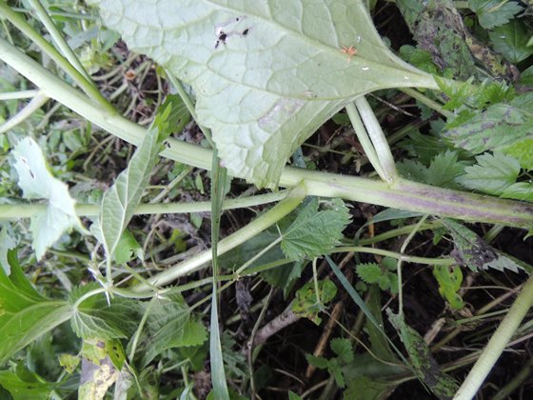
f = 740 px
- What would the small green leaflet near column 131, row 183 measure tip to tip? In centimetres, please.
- ~8.5 centimetres.
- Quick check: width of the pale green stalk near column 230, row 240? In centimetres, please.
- ~0.7 centimetres.
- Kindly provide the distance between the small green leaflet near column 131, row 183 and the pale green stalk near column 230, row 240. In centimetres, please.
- ~7.3 centimetres.
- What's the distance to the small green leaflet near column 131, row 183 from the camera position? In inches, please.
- ~13.2 inches.
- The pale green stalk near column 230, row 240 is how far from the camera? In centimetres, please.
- ~38.8 centimetres.
